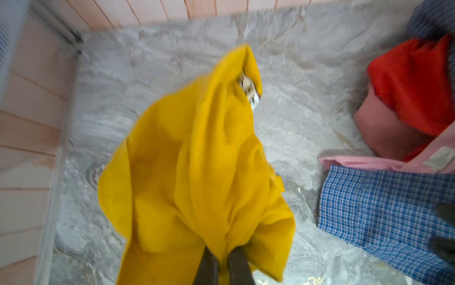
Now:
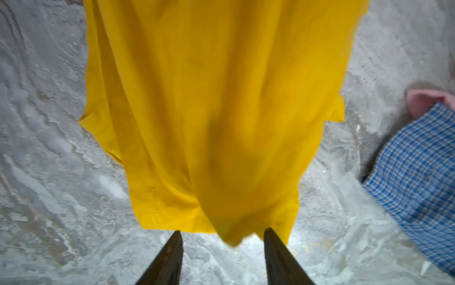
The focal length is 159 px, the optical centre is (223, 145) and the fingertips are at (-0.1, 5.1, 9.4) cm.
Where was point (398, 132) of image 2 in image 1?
[323, 185]
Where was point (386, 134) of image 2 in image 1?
[319, 187]
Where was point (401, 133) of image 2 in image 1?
[325, 185]
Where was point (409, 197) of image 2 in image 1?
[353, 226]
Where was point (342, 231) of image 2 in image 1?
[322, 267]
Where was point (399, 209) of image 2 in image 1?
[350, 237]
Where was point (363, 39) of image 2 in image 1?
[279, 141]
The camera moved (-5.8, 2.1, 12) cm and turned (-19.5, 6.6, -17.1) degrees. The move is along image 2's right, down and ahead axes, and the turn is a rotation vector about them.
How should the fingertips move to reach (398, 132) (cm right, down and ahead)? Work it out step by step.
Same point in image 1: (323, 185)
Lens distortion: small
With the camera's turn undone = (323, 185) rotated by (19.5, -6.6, 17.1) degrees = (288, 152)
Disparity in x = 288 - 398 = -110 px
Pixels from centre = 288 - 223 = 65 px
Depth = (focal length · move right - pixels from centre · move ahead) / disparity = (159 · (-5.8) - 65 · 12) / (-110) = (-922.2 - 780) / (-110) = -1702.2 / (-110) = 15.5 cm
Right of the camera = (x - centre x) · depth / focal length = (398 - 223) · 15.5 / 159 = 17.1 cm
Down from the camera = (y - centre y) · depth / focal length = (132 - 145) · 15.5 / 159 = -1.3 cm
From the fingertips = (right, down, depth) - fingertips = (17.1, -1.3, 15.5) - (-0.1, 5.1, 9.4) = (17.2, -6.4, 6.1) cm
Between the fingers? no
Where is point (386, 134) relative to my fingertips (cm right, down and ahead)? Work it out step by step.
Same point in image 1: (319, 187)
Lens distortion: small
With the camera's turn undone = (319, 187) rotated by (19.5, -6.6, 17.1) degrees = (284, 153)
Disparity in x = 284 - 386 = -102 px
Pixels from centre = 284 - 223 = 61 px
Depth = (focal length · move right - pixels from centre · move ahead) / disparity = (159 · (-5.8) - 61 · 12) / (-102) = (-922.2 - 732) / (-102) = -1654.2 / (-102) = 16.2 cm
Right of the camera = (x - centre x) · depth / focal length = (386 - 223) · 16.2 / 159 = 16.6 cm
Down from the camera = (y - centre y) · depth / focal length = (134 - 145) · 16.2 / 159 = -1.1 cm
From the fingertips = (right, down, depth) - fingertips = (16.6, -1.1, 16.2) - (-0.1, 5.1, 9.4) = (16.7, -6.2, 6.8) cm
Between the fingers? no
